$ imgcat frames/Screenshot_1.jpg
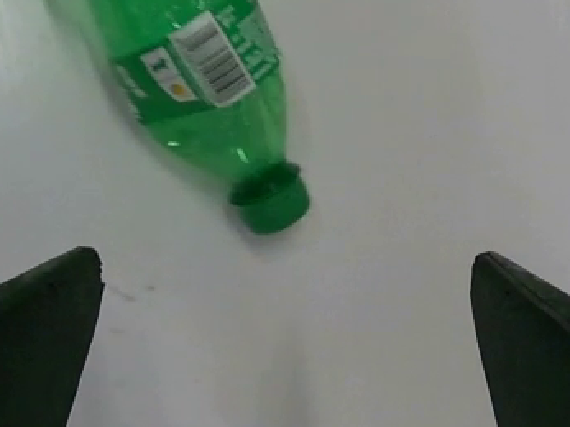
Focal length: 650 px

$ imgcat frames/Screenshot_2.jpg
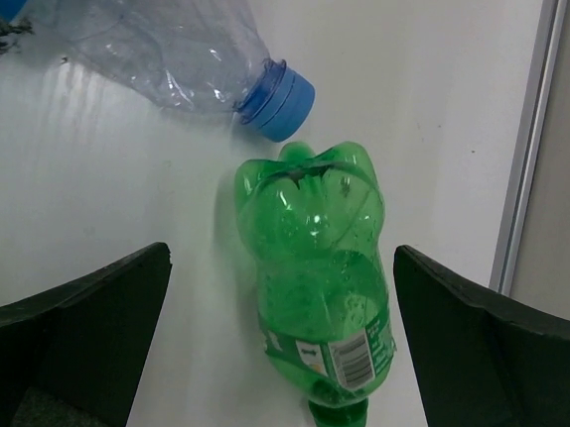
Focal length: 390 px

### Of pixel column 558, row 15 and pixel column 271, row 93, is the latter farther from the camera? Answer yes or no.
no

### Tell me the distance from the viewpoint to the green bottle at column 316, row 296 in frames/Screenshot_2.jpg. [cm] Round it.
15

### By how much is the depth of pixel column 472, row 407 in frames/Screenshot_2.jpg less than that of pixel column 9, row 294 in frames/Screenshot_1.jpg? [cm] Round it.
3

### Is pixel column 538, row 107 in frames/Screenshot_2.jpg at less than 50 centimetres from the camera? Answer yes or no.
yes

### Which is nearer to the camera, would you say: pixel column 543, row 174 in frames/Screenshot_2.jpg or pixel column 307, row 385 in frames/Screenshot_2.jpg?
pixel column 307, row 385 in frames/Screenshot_2.jpg

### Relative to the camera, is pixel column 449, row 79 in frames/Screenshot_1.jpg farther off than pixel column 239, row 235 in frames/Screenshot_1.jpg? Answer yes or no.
yes

